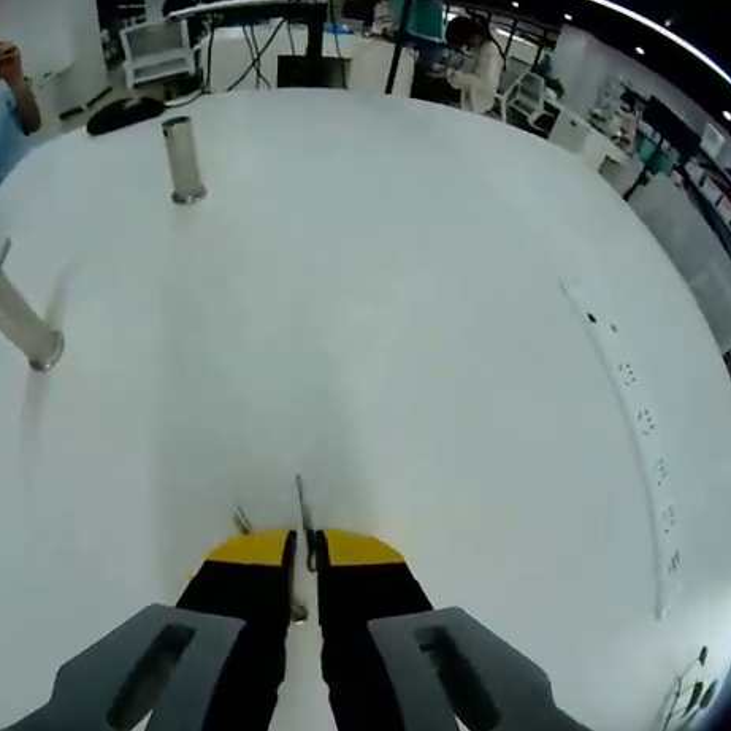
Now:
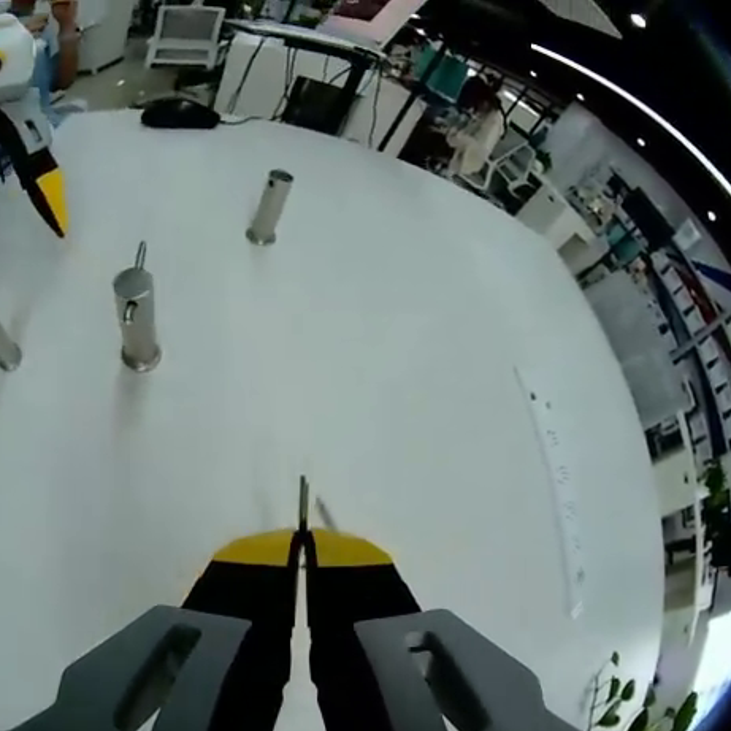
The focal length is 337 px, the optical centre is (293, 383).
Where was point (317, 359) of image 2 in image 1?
[248, 310]
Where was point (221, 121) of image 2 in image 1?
[167, 106]
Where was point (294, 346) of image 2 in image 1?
[215, 301]
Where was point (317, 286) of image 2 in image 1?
[256, 226]
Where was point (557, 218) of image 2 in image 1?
[584, 141]
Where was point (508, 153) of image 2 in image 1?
[514, 83]
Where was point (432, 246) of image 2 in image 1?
[423, 161]
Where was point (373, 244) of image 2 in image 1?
[339, 170]
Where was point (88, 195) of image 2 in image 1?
[31, 215]
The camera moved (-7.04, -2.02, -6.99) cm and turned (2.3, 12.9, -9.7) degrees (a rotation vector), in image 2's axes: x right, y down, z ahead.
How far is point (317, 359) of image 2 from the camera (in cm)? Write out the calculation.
Match in image 1: (248, 310)
Lens distortion: small
Corrected for the turn = (248, 310) rotated by (-2.3, -12.9, 9.7) degrees = (181, 307)
Disparity in x = 181 − 317 = -136 px
Pixels from centre = 181 − 293 = -112 px
Depth = (focal length × move right − pixels from centre × move ahead) / disparity = (337 × (-7.04) − (-112) × (-6.99)) / (-136) = (-2372.48 − 782.88) / (-136) = -3155.36 / (-136) = 23.2 cm
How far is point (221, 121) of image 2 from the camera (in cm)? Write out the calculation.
Match in image 1: (167, 106)
Lens distortion: too large to triangulate
Depth by eye ≈ 36.5 cm
